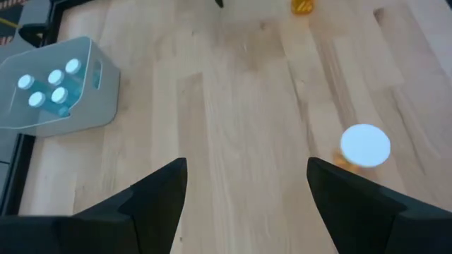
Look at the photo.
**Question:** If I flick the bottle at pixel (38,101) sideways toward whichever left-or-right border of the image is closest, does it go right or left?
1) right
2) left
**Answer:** 2) left

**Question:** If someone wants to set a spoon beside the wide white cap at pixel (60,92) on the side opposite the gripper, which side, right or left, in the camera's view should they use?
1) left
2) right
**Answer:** 1) left

